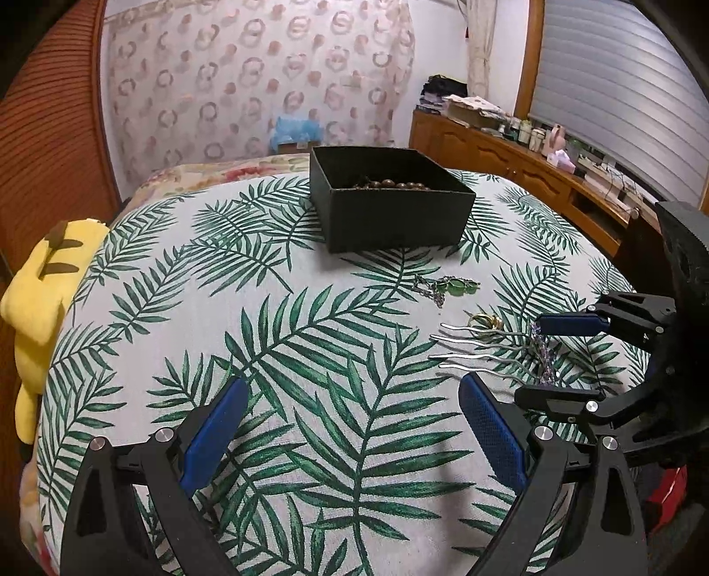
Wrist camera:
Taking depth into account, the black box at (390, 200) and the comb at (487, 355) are 130 mm apart.
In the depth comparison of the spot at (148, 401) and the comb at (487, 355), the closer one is the spot at (148, 401).
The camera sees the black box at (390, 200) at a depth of 192 mm.
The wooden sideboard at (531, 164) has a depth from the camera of 1086 mm.
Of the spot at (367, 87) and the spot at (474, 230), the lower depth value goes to the spot at (474, 230).
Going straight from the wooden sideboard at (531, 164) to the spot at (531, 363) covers 1457 mm.
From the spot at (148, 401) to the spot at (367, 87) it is 2260 mm.
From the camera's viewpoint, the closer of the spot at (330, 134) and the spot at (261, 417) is the spot at (261, 417).
